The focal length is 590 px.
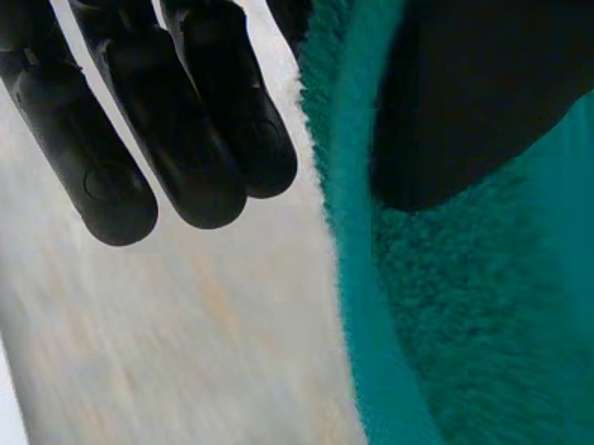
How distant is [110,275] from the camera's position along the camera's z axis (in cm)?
61.8

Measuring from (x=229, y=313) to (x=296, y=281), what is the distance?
7.3cm

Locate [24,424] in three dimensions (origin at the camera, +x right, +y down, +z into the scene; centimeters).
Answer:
(-26.7, 19.9, 56.5)

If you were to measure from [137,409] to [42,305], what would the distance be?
0.159 metres

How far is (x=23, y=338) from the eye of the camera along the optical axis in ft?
1.974

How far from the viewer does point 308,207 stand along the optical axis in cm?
61.6

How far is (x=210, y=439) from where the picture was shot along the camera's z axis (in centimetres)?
53.8

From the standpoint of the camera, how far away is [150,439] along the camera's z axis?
54.6cm

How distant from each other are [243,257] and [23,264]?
248mm

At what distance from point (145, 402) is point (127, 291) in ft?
0.378

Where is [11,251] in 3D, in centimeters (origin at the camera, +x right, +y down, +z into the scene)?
(-31.9, 3.2, 64.6)

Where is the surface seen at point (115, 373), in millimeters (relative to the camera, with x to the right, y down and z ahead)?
(-180, 149, 576)

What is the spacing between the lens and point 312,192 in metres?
0.623

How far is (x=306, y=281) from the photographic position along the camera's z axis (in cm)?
58.5

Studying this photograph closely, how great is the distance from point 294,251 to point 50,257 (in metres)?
0.270

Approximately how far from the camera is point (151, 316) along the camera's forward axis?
1.949ft

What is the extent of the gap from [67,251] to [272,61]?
12.56 inches

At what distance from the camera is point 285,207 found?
0.620 meters
